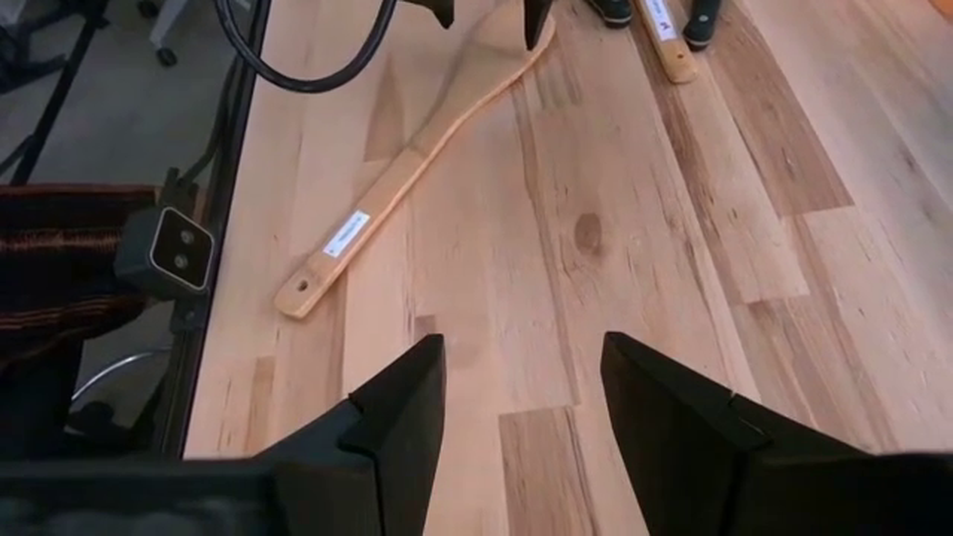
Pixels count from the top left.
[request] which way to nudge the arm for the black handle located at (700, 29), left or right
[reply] right
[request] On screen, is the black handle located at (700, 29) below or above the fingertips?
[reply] above
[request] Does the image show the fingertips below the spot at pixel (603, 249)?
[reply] yes
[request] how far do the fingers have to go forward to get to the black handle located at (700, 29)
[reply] 11.4in
